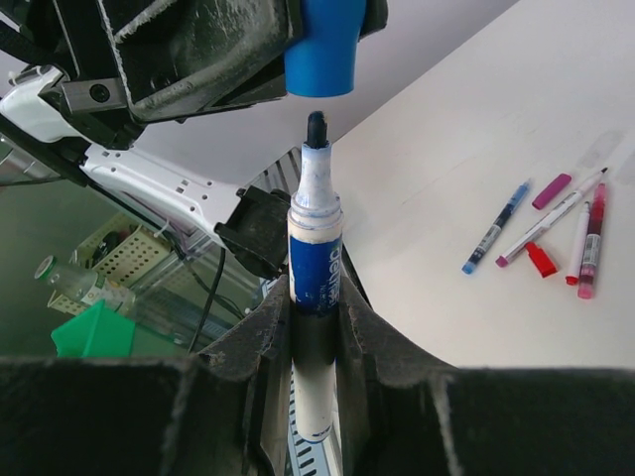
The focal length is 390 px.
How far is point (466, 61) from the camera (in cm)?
58.2
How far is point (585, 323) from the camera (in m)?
0.309
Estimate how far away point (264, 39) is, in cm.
7.5
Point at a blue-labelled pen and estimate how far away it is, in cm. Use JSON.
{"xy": [314, 220], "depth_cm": 10.0}
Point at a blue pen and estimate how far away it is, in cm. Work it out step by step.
Position in the image: (492, 233)
Edges: (465, 273), (529, 181)
Span in pixels = √((529 − 465)² + (273 − 181)²) = 112 px
Real span ≈ 12.1 cm
Depth = focal length × real span / span in pixels = 390 × 12.1 / 112 = 42.1 cm
